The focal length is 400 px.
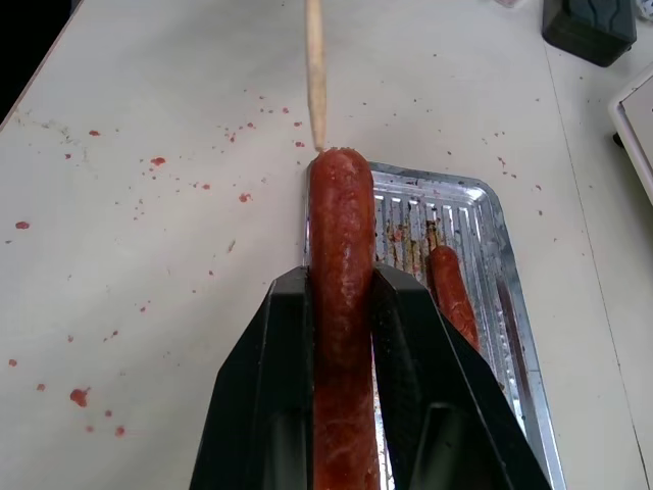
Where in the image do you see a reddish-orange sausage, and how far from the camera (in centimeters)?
[341,265], 8.9 centimeters

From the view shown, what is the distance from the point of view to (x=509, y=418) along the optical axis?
0.06 metres

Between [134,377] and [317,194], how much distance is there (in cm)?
15.5

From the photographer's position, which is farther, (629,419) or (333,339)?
(629,419)

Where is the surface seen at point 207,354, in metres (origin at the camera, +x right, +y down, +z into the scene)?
(-0.057, 0.056, 0.206)

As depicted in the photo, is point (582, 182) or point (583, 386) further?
point (582, 182)

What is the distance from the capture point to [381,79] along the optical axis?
0.33 metres

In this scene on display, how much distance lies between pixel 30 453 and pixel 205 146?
184 mm

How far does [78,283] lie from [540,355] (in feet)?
0.87

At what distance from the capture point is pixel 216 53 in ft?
0.98

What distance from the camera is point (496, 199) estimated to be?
28.6 cm

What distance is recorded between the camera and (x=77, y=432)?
18.0 cm

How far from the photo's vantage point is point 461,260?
0.26 m

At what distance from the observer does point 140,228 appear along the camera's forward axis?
22.7 cm

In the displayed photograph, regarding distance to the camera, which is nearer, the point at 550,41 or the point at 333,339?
the point at 333,339

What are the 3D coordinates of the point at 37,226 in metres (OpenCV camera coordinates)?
(-0.152, -0.010, 0.216)

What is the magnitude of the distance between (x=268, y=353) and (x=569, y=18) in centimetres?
47.5

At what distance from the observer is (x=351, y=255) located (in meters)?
0.09
